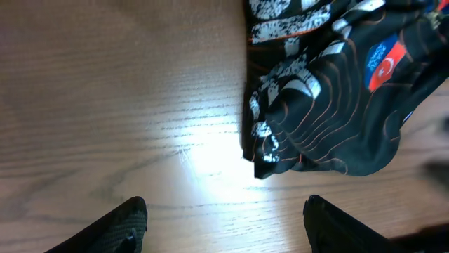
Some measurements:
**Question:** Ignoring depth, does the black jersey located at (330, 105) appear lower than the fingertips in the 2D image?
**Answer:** No.

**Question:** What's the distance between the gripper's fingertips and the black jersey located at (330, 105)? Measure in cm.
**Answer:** The Euclidean distance from the gripper fingertips to the black jersey located at (330, 105) is 9.5 centimetres.

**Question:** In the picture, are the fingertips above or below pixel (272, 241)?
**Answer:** In the picture, the fingertips are above pixel (272, 241).

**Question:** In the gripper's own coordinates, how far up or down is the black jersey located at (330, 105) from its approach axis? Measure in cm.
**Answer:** The gripper's vertical error to the black jersey located at (330, 105), expressed in its own frame, is 2.1 centimetres up.

